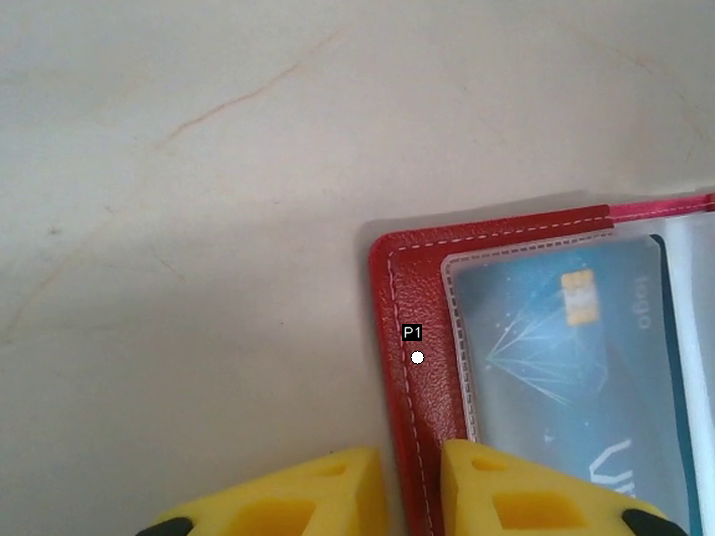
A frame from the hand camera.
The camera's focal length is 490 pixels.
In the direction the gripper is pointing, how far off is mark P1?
0.9 cm more.
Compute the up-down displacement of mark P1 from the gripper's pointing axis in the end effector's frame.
Estimate: 1.8 cm up.
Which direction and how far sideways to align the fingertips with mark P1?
Approximately 0.2 cm right.
